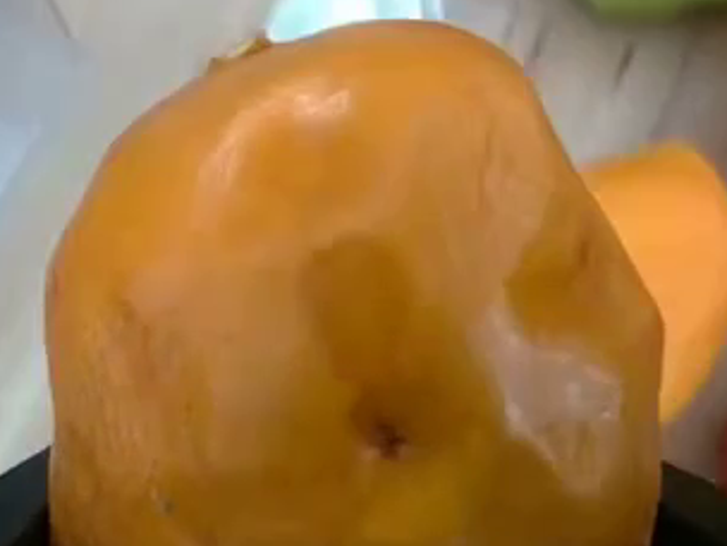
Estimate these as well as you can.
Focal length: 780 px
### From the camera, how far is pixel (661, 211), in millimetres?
about 196 millimeters

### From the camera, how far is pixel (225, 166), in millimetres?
about 62 millimeters

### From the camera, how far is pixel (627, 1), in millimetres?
about 237 millimeters

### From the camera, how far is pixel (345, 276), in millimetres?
about 61 millimeters

